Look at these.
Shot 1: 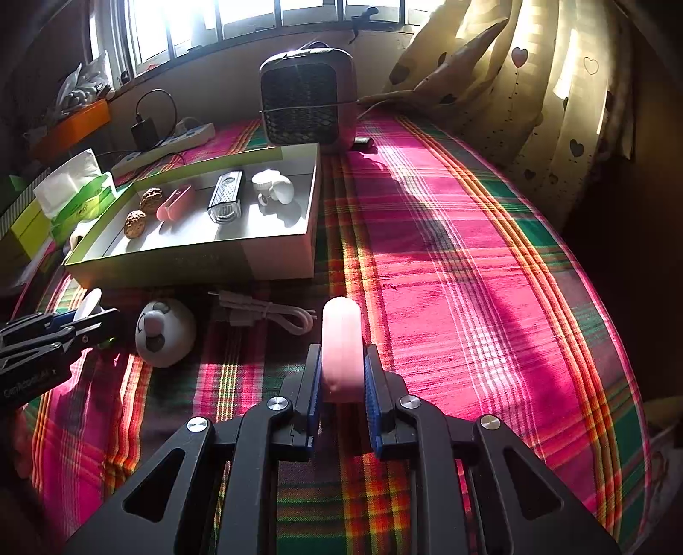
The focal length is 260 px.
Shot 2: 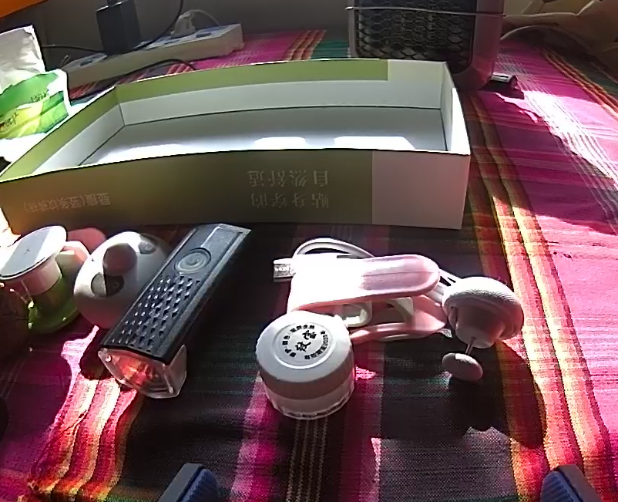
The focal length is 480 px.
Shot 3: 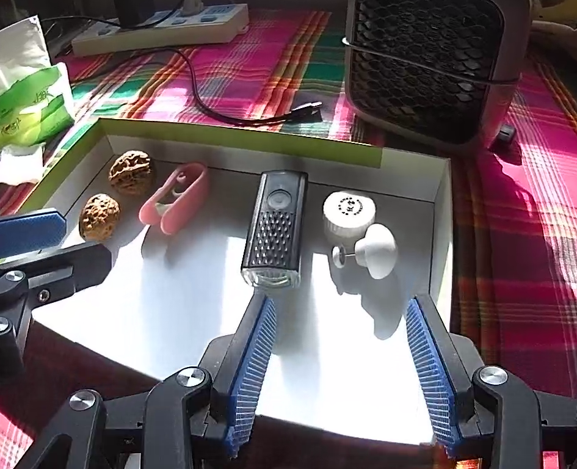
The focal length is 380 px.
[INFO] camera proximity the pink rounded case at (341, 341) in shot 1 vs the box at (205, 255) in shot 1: pink rounded case
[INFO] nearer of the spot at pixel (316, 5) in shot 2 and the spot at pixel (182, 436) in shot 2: spot at pixel (182, 436) in shot 2
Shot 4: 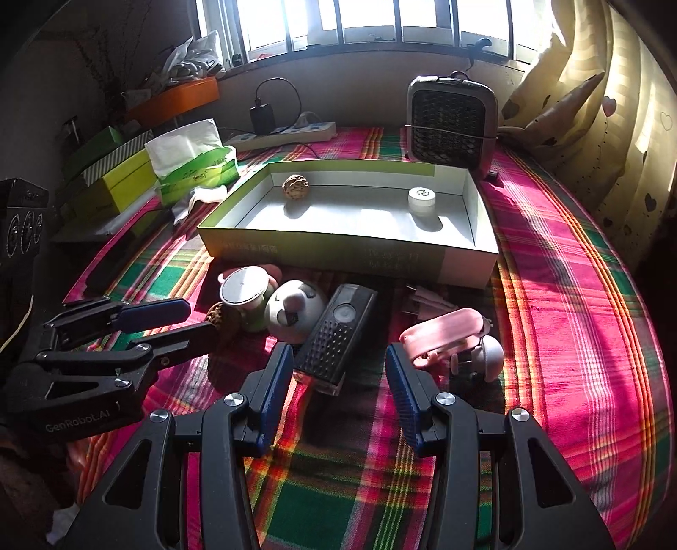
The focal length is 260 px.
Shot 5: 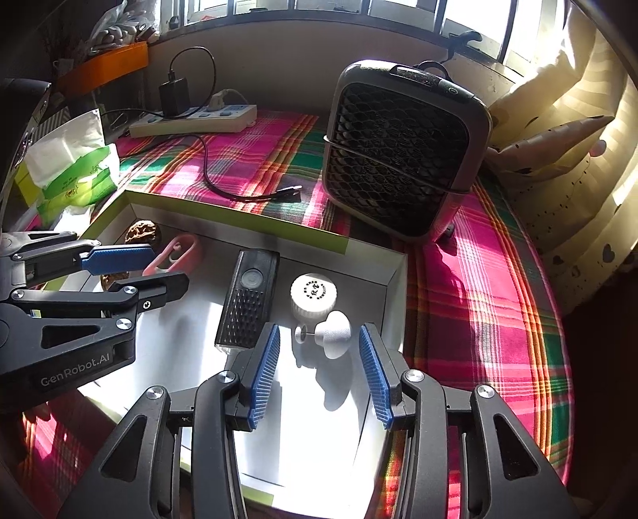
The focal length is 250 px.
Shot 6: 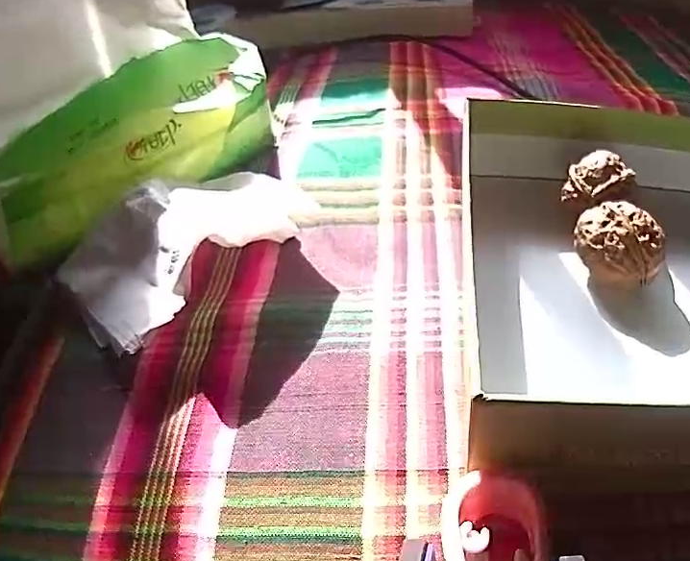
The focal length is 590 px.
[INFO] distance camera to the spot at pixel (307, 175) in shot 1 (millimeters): 247
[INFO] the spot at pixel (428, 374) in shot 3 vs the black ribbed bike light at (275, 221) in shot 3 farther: black ribbed bike light at (275, 221) in shot 3
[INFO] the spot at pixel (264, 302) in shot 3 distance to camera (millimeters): 117
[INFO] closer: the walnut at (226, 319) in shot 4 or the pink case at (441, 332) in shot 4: pink case
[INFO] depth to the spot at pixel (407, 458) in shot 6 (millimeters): 141
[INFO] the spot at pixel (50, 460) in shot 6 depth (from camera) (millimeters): 157
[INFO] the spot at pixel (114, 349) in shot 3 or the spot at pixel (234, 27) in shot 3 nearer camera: spot at pixel (114, 349) in shot 3
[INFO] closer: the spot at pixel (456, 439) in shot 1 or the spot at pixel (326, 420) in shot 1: spot at pixel (456, 439) in shot 1
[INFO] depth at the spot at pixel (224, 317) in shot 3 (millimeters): 178
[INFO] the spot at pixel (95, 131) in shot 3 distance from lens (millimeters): 240
